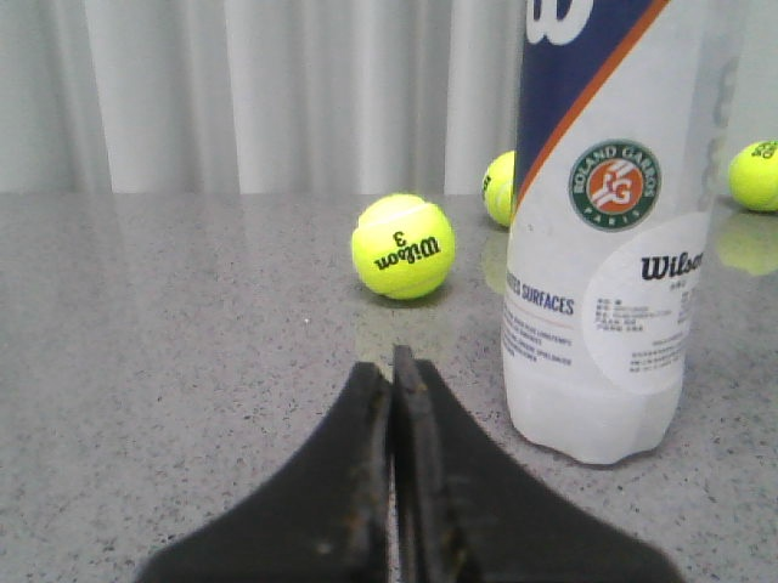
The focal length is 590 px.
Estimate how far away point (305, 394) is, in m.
0.292
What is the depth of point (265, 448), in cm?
25.2
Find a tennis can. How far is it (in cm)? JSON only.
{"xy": [602, 269], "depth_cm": 21.0}
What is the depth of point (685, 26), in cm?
18.0
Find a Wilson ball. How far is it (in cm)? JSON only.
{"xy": [401, 247], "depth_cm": 36.1}
